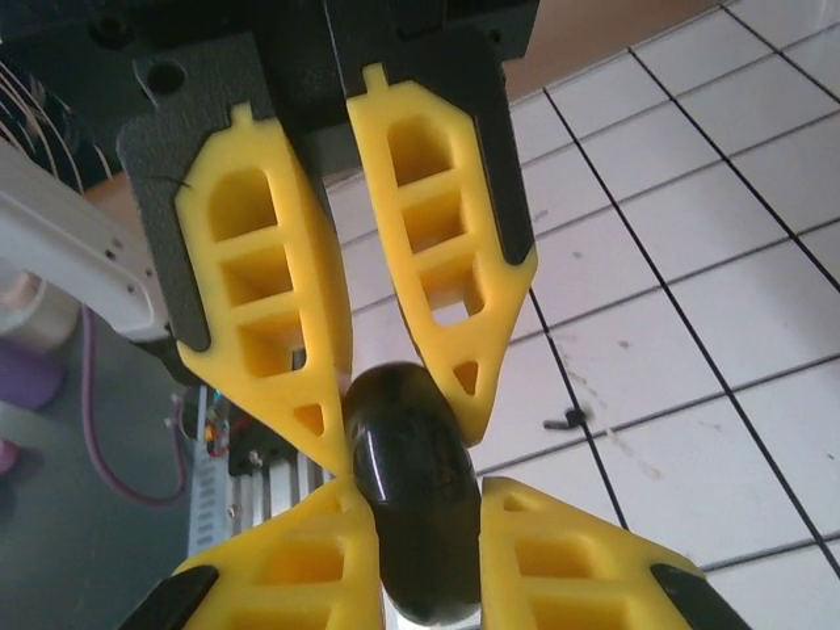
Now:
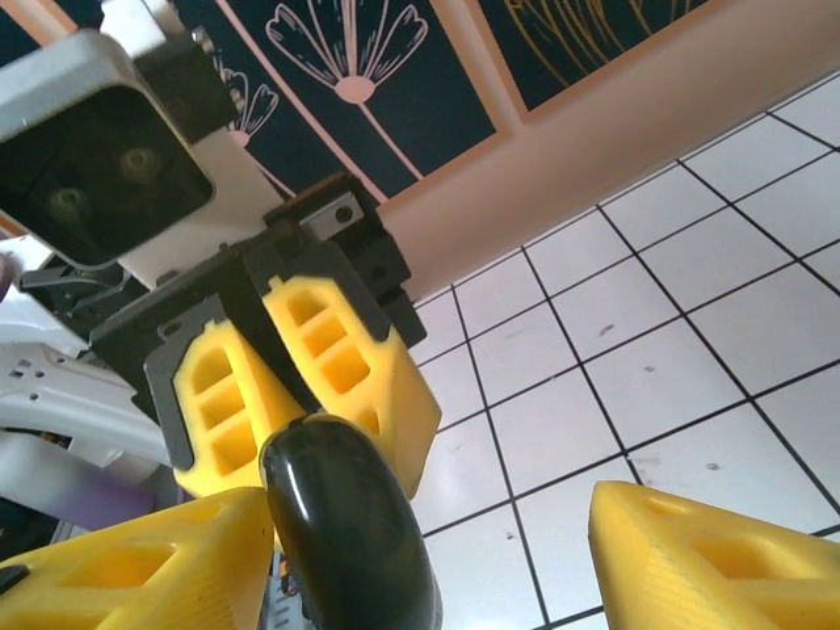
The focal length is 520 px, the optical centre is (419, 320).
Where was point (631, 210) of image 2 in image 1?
[578, 98]
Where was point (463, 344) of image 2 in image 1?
hidden
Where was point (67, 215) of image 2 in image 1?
out of view
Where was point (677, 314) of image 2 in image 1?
[609, 203]
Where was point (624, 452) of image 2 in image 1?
[545, 329]
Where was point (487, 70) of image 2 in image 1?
out of view
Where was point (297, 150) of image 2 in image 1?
out of view
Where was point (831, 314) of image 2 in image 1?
[745, 213]
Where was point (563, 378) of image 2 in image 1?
hidden
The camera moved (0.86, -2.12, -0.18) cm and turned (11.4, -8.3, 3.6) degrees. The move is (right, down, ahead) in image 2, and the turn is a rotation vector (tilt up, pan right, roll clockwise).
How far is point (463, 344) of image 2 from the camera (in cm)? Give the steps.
In image 1: hidden, so can't triangulate
Estimated depth ≈ 59.0 cm
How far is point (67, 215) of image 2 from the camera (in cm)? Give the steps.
In image 1: out of view, so can't triangulate
Estimated depth ≈ 12.1 cm
